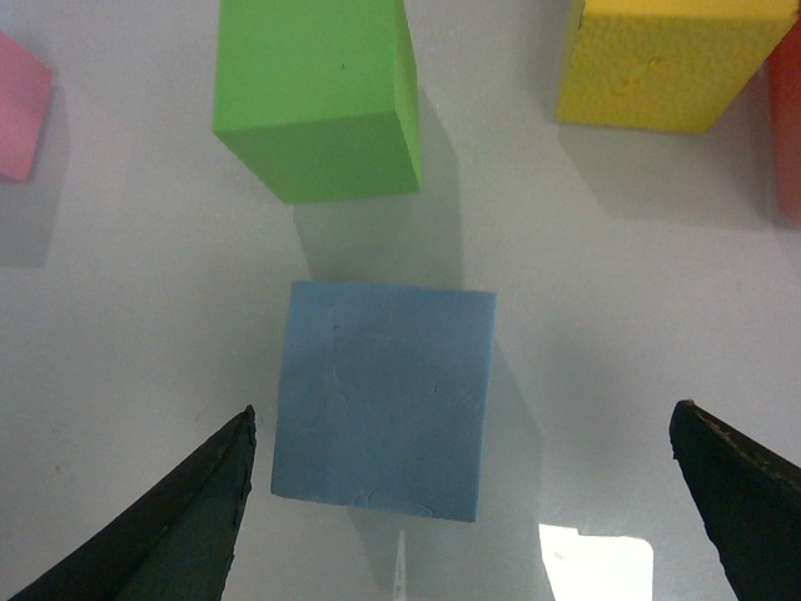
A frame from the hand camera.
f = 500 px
Q: I'm teleoperating. How do I nudge the gripper in its own frame to get to the yellow foam cube @ 663,56? A rough figure will do.
A: 78 mm right / 60 mm up / 107 mm forward
Q: What two moves in the plane normal to the approach direction would put the TCP in line with the bright green foam cube @ 319,94? A rough figure will do.
A: 34 mm left / 49 mm up
Q: how far do I still have to push forward to be even with the matte pale-blue foam cube @ 382,395
A rough figure will do.
A: approximately 28 mm
Q: Is the bright green foam cube @ 319,94 beyond where the jaws end up after a 51 mm advance along their pointing direction?
A: yes
Q: Follow the gripper's pointing line: does it get within 40 mm of the matte pale-blue foam cube @ 382,395?
A: yes
